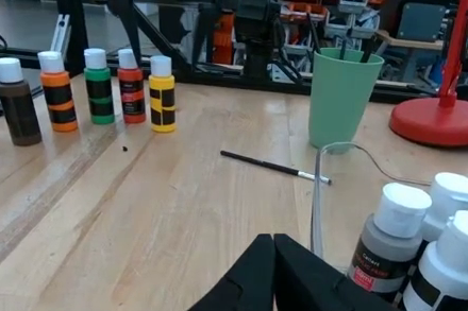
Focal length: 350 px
Suppose scene points in front of the lens get negative z values. Which object's z is the maximum of the two, the white-capped bottle at [390, 239] or the green cup at [344, 79]?
The white-capped bottle
If the rule is 'grab the white-capped bottle at [390, 239] unless it is closer to the camera than the green cup at [344, 79]', should the white-capped bottle at [390, 239] be grabbed?
No
